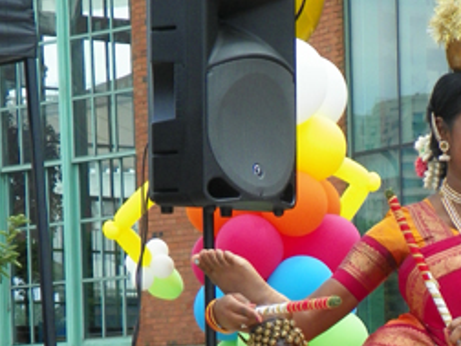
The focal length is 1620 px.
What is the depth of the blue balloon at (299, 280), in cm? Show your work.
Edges: (281, 294), (317, 259)
Real size ~ 32.0 cm
Size in pixels = sqrt((317 - 281)**2 + (294 - 259)**2) = 50 px
Distance = focal length * real size / size in pixels = 1620 * 32.0 / 50 = 1036.8 cm
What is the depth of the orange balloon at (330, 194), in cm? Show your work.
Edges: (328, 179), (334, 214)
Real size ~ 24.5 cm
Size in pixels = sqrt((334 - 328)**2 + (214 - 179)**2) = 36 px
Distance = focal length * real size / size in pixels = 1620 * 24.5 / 36 = 1102.5 cm
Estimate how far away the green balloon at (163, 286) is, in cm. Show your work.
Edges: (149, 293), (182, 279)
Real size ~ 27.1 cm
Size in pixels = sqrt((182 - 149)**2 + (293 - 279)**2) = 36 px
Distance = focal length * real size / size in pixels = 1620 * 27.1 / 36 = 1219.5 cm
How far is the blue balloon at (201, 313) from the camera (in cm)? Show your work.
Edges: (201, 285), (220, 341)
Real size ~ 39.4 cm
Size in pixels = sqrt((220 - 201)**2 + (341 - 285)**2) = 59 px
Distance = focal length * real size / size in pixels = 1620 * 39.4 / 59 = 1081.8 cm
